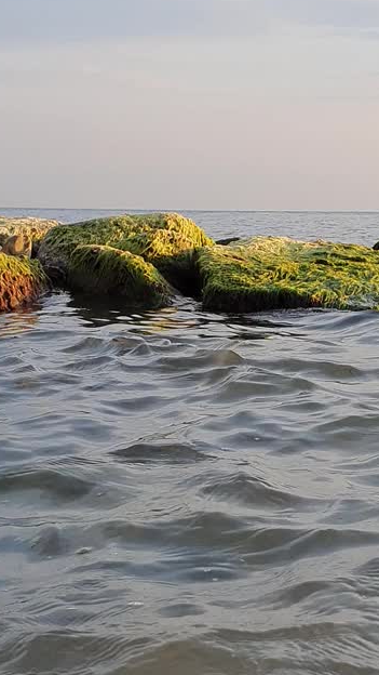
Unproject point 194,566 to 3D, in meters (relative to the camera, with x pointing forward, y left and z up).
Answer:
(3.83, -0.02, -0.90)

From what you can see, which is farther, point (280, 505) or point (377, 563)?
point (280, 505)

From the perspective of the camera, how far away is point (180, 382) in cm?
798

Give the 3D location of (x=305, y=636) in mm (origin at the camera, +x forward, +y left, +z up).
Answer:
(3116, -375, -972)

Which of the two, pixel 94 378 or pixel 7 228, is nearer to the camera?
pixel 94 378

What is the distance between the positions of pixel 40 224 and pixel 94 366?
1047 cm

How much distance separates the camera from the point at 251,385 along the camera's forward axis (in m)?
7.63

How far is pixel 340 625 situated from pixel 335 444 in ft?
8.58

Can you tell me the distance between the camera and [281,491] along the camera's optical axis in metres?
4.76

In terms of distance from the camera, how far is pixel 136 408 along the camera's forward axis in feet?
23.1

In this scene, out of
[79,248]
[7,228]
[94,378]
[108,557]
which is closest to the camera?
[108,557]

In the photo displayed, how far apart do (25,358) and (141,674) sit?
22.2ft

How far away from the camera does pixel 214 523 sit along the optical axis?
430 cm

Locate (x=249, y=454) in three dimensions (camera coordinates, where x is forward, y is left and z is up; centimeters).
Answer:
(551, -34, -66)

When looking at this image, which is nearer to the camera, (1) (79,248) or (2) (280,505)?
(2) (280,505)

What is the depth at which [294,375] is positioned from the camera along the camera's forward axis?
7.98 meters

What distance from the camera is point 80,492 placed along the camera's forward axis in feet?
16.0

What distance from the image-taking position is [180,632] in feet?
10.4

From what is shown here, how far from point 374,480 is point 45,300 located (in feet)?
31.6

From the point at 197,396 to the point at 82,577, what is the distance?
368 cm

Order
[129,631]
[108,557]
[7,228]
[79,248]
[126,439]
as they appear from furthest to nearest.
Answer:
[7,228] → [79,248] → [126,439] → [108,557] → [129,631]

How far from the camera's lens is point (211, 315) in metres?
12.1

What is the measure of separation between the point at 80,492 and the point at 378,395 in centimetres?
297
